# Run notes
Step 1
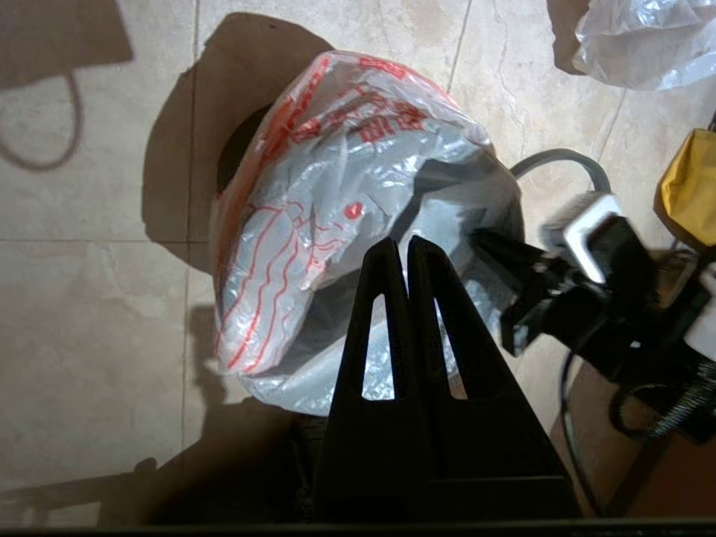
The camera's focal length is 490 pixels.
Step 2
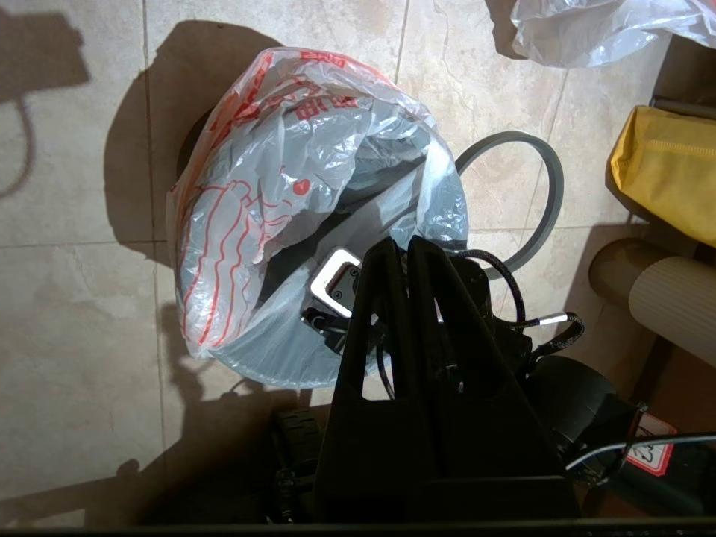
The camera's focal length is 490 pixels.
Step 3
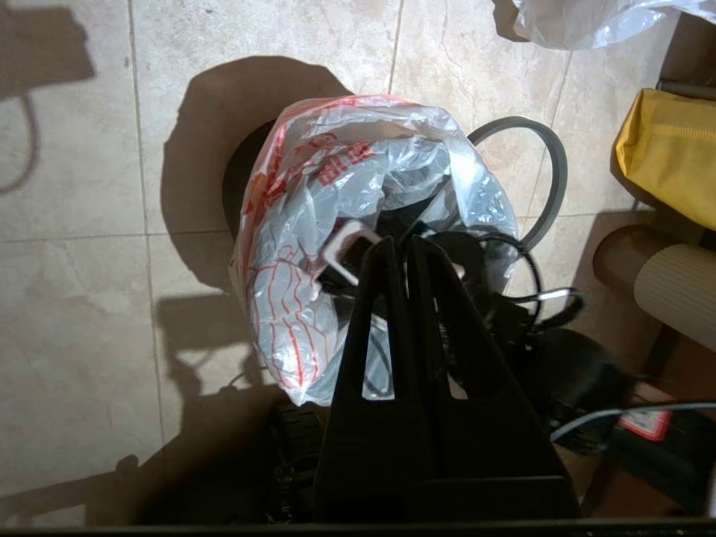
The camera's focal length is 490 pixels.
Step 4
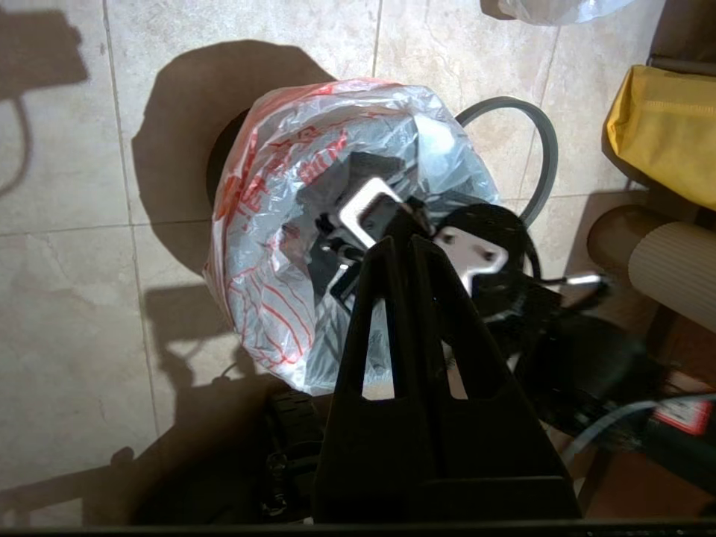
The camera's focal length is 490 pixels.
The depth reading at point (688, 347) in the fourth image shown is 1105mm.
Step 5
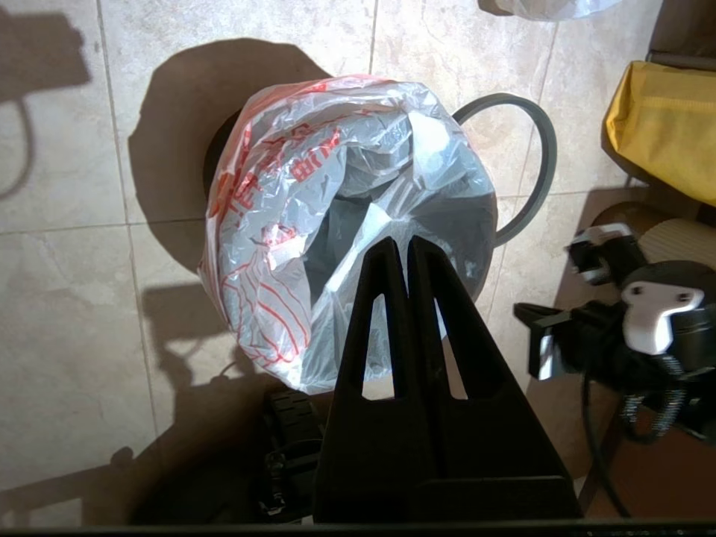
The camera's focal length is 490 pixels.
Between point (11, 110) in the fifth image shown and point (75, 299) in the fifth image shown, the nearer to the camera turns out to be point (11, 110) in the fifth image shown.
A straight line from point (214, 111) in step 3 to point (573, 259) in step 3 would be 708mm long.
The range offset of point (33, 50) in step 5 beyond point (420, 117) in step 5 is 113mm.
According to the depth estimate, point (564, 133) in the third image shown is 786mm from the camera.
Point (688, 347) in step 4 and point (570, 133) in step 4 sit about 650mm from each other.
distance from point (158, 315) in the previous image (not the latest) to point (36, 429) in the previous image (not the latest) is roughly 227mm
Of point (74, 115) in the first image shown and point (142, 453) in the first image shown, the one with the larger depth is point (142, 453) in the first image shown.
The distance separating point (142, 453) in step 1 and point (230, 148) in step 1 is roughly 471mm.
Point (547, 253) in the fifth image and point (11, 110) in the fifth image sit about 843mm from each other.
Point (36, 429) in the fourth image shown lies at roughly 645mm from the camera.
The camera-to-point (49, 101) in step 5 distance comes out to 501mm.
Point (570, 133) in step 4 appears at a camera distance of 809mm.
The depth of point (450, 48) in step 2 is 658mm.
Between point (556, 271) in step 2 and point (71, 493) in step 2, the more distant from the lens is point (556, 271) in step 2.
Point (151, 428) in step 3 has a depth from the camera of 710mm.
